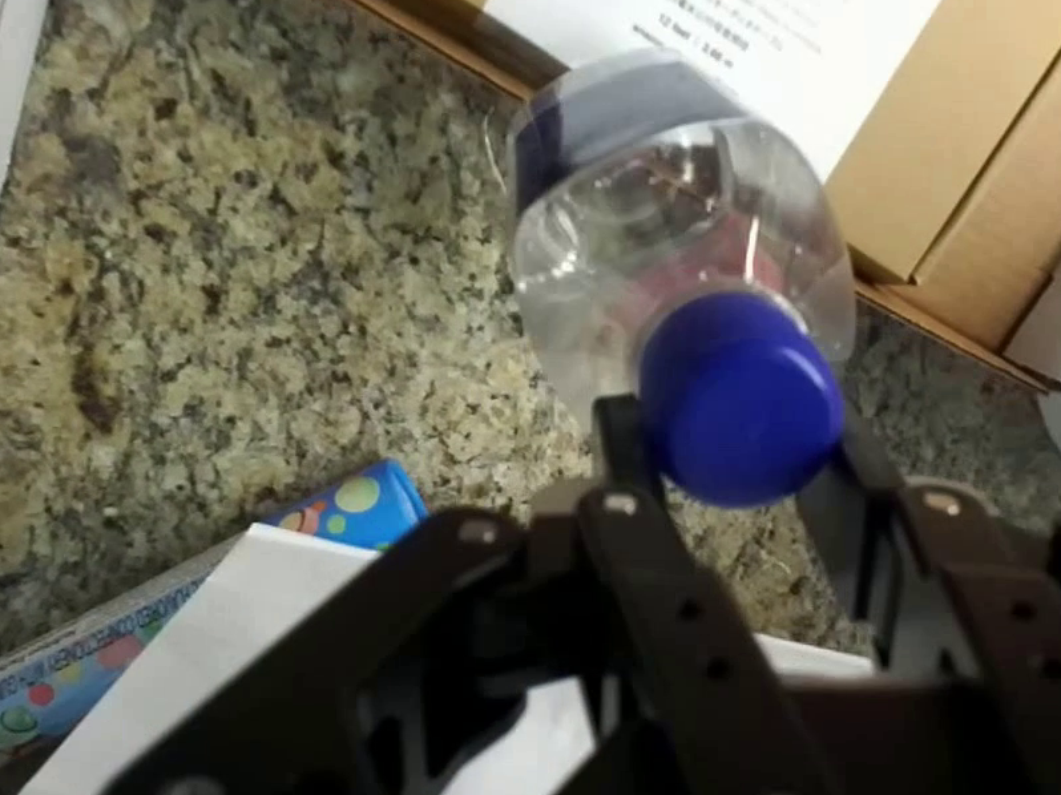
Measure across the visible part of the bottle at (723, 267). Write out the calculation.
True size ≈ 6.5 cm
Edge pixels: (529, 339), (835, 226)
Apparent size = √((835 - 529)² + (339 - 226)²) = 326 px
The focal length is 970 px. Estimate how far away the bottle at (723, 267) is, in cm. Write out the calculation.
Depth = focal length · true size / apparent size = 970 · 6.5 / 326 = 19.3 cm
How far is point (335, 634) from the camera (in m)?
0.100
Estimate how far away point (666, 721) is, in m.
0.081
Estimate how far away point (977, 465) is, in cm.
40.5
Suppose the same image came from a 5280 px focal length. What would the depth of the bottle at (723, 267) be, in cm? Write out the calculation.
Depth = focal length · true size / apparent size = 5280 · 6.5 / 326 = 105.3 cm
